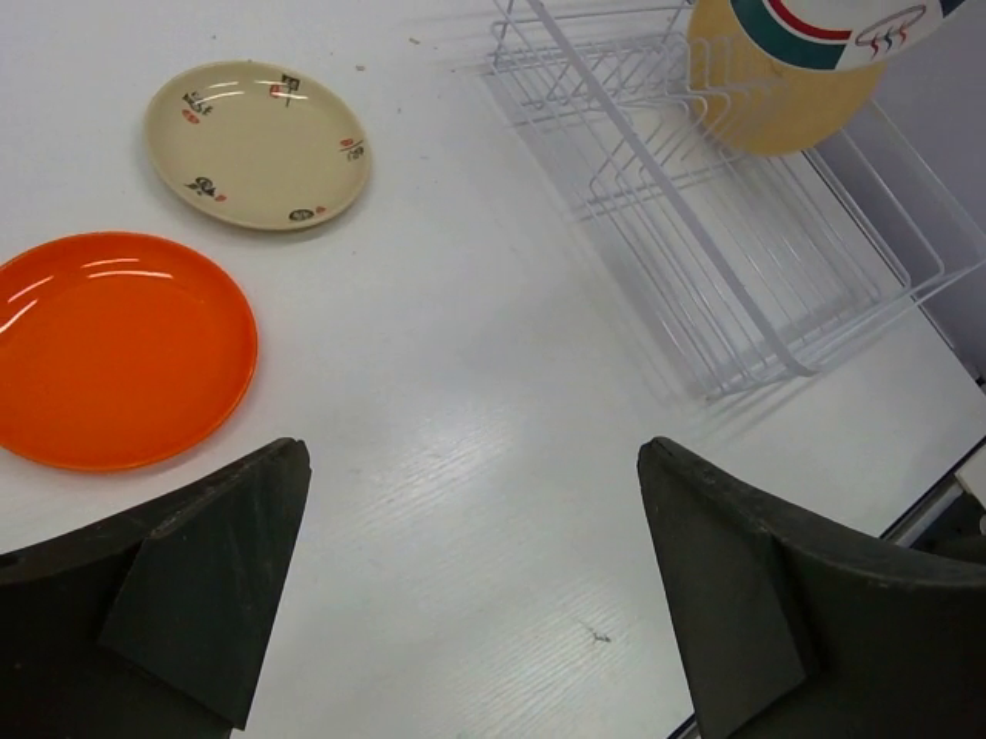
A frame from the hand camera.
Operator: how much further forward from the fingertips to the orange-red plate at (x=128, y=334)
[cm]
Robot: 16.1
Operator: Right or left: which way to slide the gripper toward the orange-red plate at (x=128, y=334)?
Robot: left
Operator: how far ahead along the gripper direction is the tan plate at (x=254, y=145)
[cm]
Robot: 32.6
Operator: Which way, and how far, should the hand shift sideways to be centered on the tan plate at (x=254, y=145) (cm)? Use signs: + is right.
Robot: -17.0
